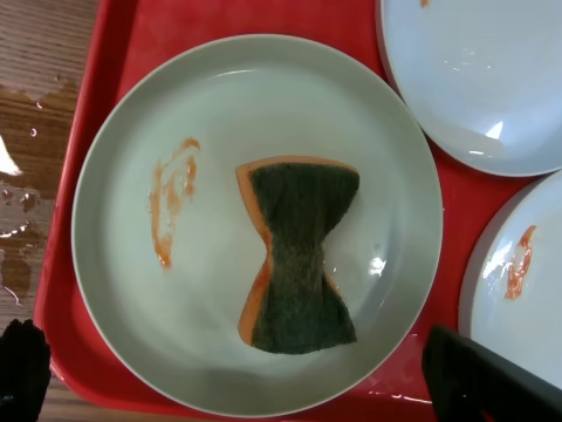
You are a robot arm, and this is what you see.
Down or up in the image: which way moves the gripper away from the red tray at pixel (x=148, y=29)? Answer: down
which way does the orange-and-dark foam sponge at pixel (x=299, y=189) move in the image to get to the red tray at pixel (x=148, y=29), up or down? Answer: up
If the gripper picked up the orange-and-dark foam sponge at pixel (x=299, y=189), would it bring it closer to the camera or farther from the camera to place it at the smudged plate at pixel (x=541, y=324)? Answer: farther
